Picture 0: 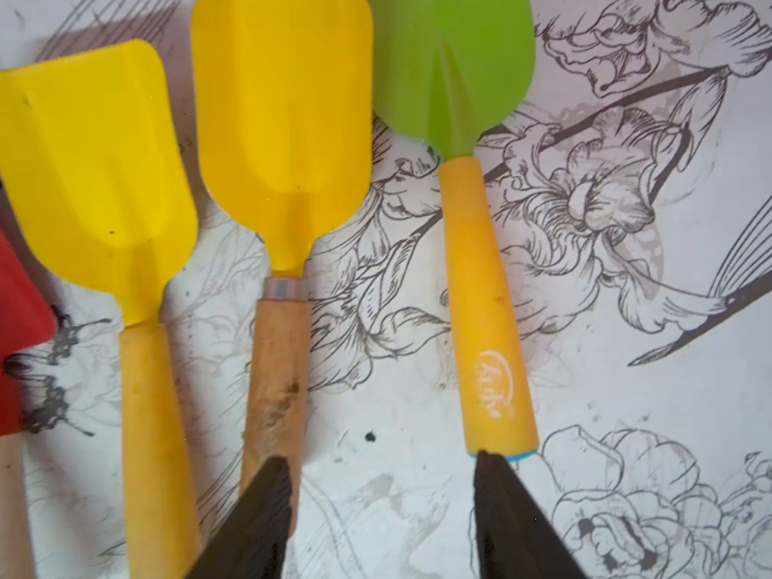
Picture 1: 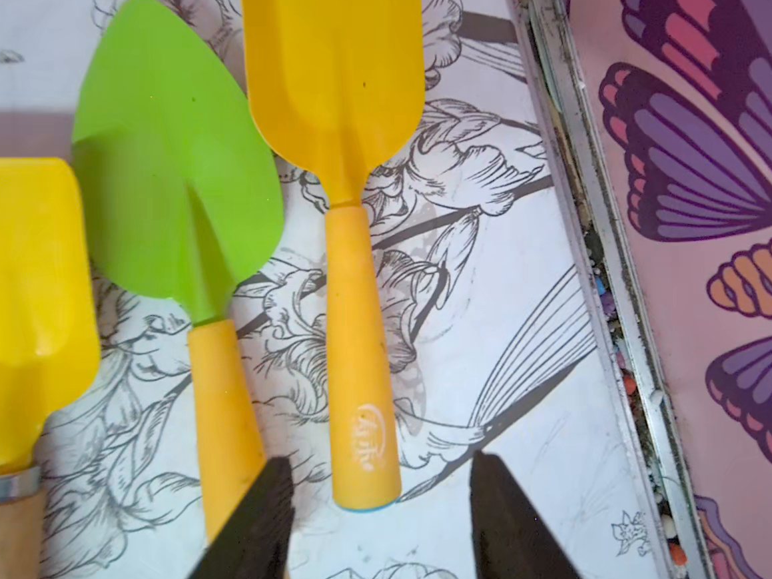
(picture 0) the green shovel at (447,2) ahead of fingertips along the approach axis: 135 millimetres
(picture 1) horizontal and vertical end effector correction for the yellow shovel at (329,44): left by 23 millimetres and up by 69 millimetres
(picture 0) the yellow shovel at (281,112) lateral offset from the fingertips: left by 43 millimetres
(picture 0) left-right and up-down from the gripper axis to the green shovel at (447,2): right by 24 millimetres and up by 83 millimetres
